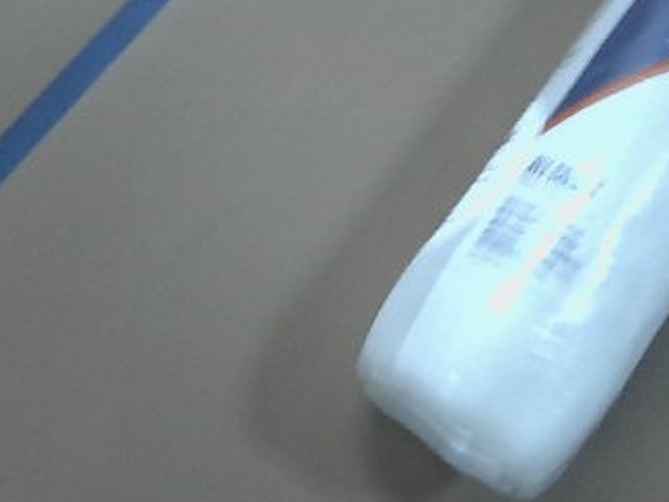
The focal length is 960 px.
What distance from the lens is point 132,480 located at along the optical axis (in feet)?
0.987

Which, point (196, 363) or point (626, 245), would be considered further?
point (196, 363)

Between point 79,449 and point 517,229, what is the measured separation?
0.492 ft

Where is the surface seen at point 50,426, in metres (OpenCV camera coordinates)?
(-0.087, 0.054, 0.298)

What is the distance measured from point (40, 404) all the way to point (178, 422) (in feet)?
0.139

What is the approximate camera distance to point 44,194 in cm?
30.8

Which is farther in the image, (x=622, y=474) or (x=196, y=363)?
(x=622, y=474)

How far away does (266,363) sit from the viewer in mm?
315

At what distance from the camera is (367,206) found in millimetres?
331

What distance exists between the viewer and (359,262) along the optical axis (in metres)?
0.327

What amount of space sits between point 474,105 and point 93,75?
0.133 metres

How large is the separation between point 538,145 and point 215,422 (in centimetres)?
13.5

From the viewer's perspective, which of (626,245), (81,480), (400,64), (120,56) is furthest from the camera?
(400,64)

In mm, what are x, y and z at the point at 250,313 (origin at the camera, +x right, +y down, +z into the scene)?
(-28, 21, 316)

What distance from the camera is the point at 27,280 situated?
0.993 ft

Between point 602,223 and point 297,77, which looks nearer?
point 602,223

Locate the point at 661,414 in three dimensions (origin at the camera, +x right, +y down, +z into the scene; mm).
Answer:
(118, 59, 343)

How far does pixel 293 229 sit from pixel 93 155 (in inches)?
2.72

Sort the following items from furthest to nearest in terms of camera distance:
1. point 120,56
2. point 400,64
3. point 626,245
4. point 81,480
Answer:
point 400,64, point 120,56, point 81,480, point 626,245

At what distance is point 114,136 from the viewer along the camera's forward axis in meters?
0.315

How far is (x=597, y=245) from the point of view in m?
0.275

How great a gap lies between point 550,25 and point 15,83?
192mm

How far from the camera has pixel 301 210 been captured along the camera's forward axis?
0.325m
